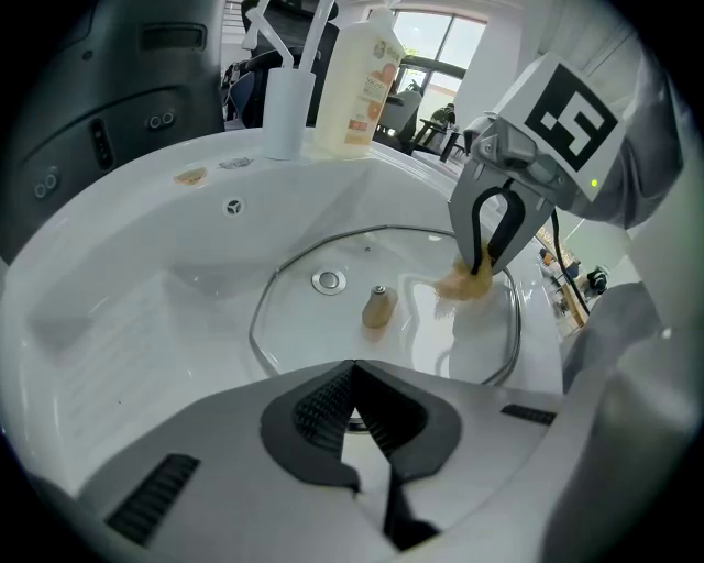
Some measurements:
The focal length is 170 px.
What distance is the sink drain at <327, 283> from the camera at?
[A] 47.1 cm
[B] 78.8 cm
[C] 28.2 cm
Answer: [C]
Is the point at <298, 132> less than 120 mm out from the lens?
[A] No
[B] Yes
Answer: [A]
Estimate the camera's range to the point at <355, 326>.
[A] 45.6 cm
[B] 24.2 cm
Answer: [B]
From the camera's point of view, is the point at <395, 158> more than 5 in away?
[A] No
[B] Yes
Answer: [B]
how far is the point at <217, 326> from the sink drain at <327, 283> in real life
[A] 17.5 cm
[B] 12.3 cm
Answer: [A]
